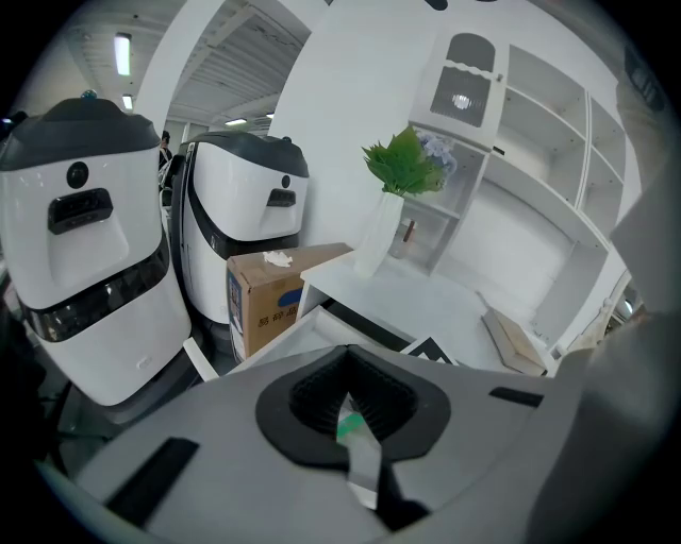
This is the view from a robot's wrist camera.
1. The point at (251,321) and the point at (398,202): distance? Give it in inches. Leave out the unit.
19.8
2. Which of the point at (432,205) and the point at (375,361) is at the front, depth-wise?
point at (375,361)
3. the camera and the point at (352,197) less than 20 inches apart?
nope
